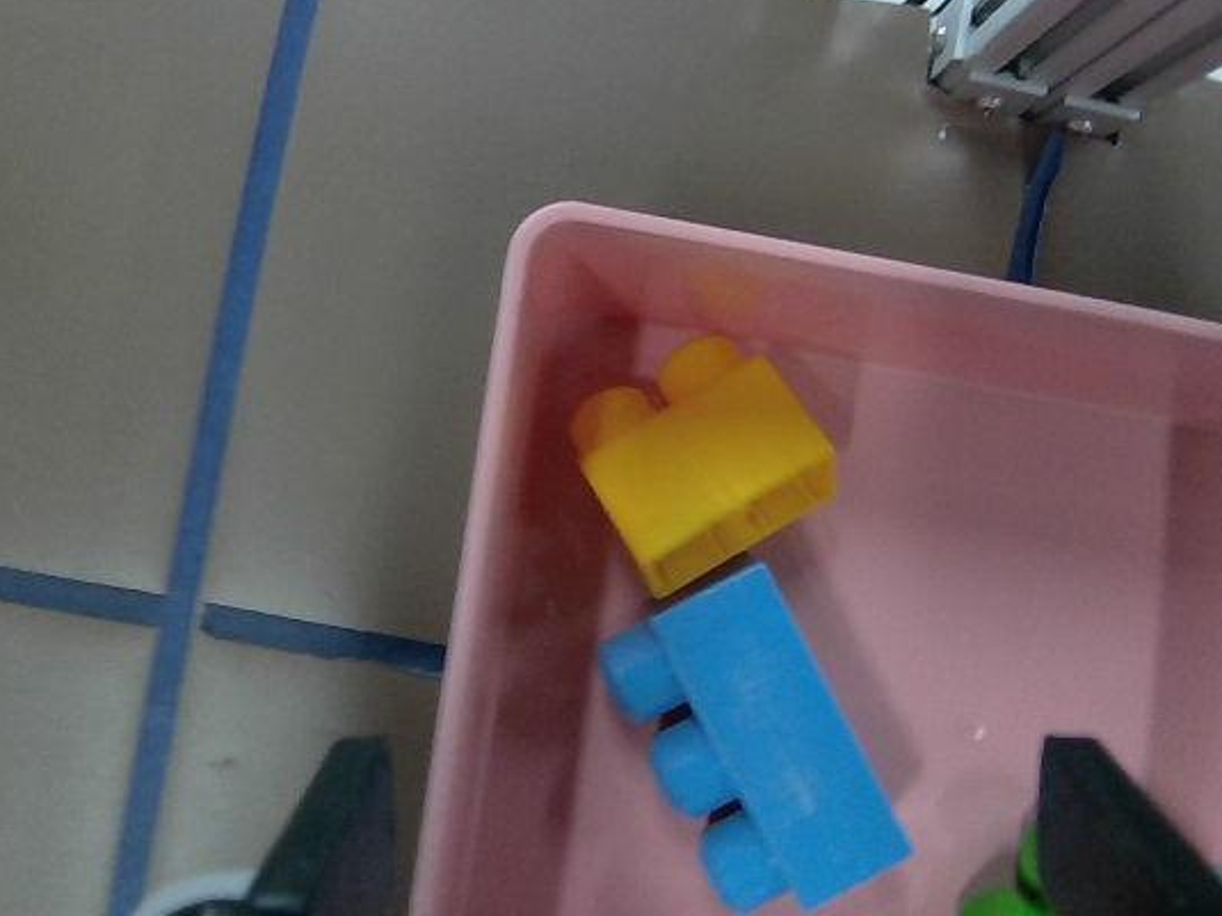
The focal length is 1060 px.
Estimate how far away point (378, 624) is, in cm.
33.1
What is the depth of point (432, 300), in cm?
33.9
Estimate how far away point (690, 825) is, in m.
0.332
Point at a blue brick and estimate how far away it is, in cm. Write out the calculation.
Location: (764, 743)
Edge pixels: (667, 797), (837, 707)
Apparent size = √((837 - 667)² + (797 - 707)²) = 192 px
True size ≈ 5.5 cm
Distance from the camera = focal length × true size / apparent size = 1060 × 5.5 / 192 = 30.4 cm
